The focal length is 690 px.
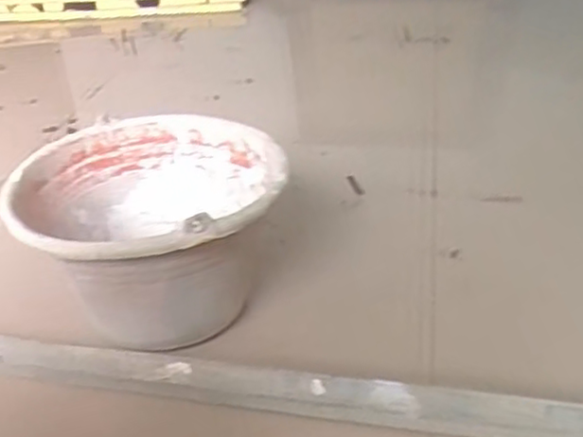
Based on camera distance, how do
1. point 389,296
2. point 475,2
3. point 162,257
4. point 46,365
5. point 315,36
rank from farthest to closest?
1. point 475,2
2. point 315,36
3. point 389,296
4. point 46,365
5. point 162,257

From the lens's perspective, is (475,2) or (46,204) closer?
(46,204)

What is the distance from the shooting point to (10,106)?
1200 millimetres

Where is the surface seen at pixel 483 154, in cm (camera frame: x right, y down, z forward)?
(49.9, -16.7, 183.8)

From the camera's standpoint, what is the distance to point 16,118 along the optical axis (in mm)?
1216

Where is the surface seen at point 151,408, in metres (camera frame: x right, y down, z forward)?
(-0.122, 0.166, 0.602)

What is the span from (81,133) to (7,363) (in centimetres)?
23.7

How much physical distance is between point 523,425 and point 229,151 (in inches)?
14.97

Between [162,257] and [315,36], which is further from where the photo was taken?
[315,36]

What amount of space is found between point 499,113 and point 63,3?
110.7 centimetres

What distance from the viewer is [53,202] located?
0.69 m

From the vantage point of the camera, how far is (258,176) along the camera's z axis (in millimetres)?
702

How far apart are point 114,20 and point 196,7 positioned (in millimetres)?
203

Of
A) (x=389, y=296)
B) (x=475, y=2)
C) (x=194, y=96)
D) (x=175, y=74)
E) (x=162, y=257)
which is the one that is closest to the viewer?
(x=162, y=257)

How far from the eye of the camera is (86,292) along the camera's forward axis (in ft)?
1.98

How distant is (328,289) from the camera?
71.1 centimetres

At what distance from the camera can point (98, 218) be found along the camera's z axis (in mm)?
718

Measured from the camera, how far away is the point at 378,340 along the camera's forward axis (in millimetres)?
664

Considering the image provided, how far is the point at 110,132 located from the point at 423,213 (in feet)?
1.22

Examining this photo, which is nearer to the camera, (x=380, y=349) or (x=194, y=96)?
(x=380, y=349)

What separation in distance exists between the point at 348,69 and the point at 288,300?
87.2 cm

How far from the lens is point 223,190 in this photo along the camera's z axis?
2.437 feet

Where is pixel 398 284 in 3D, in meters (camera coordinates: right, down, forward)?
(0.109, 0.067, 0.712)
